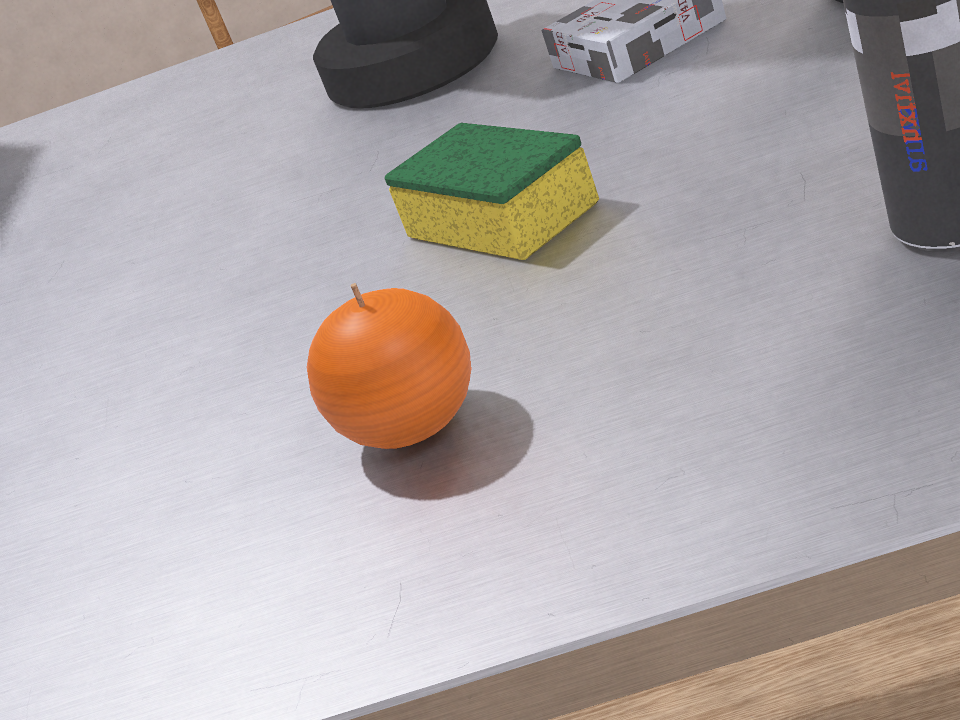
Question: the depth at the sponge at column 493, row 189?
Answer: About 70.1 cm

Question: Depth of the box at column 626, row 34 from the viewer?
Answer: About 85.4 cm

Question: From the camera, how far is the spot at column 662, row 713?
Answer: About 155.9 cm

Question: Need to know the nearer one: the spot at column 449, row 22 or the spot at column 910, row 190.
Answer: The spot at column 910, row 190

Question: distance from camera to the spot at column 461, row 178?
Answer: About 72.4 cm

